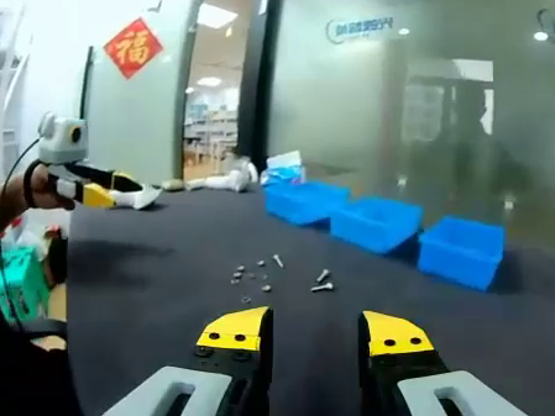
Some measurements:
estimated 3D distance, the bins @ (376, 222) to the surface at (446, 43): 0.498 m
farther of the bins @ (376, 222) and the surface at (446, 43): The surface at (446, 43)
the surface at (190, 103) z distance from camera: 1.679 m
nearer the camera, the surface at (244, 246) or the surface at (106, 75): The surface at (244, 246)
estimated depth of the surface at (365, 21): 0.600 m
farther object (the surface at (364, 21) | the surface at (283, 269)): The surface at (364, 21)
